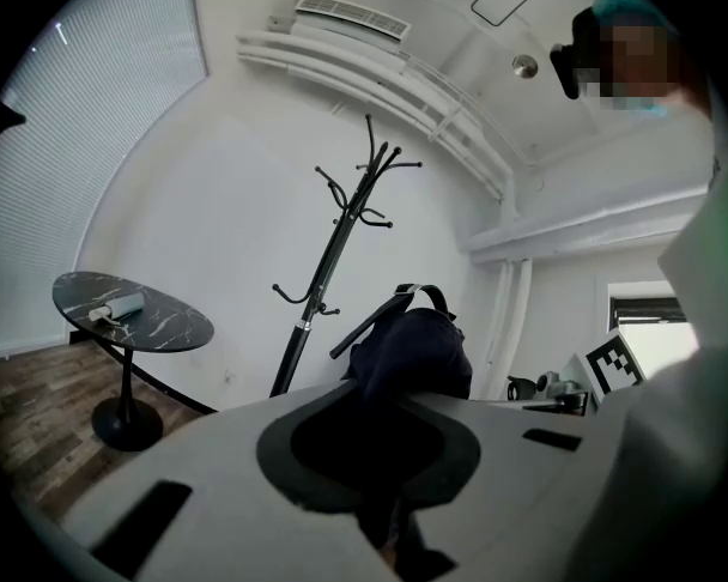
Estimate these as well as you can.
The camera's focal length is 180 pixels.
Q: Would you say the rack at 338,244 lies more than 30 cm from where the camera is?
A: Yes
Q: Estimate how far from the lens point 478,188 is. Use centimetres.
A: 168.9 cm
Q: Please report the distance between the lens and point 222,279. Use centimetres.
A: 93.6 cm
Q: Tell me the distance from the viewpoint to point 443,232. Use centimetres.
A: 151.2 cm
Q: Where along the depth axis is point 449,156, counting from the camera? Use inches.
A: 62.4 in
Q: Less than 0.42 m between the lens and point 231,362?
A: No
